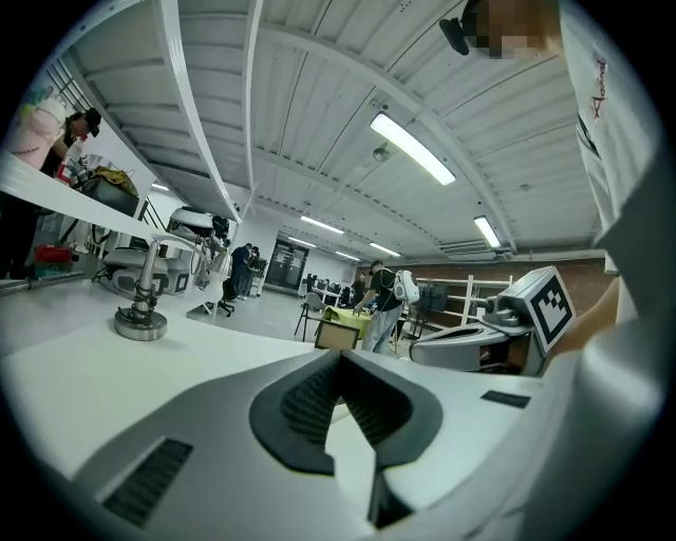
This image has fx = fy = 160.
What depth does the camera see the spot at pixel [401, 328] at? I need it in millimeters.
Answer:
I'd estimate 3322 mm.
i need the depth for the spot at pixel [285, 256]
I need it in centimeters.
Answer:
439.9 cm, roughly.
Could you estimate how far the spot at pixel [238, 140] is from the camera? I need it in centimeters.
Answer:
The spot at pixel [238, 140] sits about 87.7 cm away.
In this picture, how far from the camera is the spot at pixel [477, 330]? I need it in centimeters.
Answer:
14.9 cm or so.
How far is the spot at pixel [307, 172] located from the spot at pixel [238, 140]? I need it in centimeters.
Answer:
Estimated: 178.7 cm.
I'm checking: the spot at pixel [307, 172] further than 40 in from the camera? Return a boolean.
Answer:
True
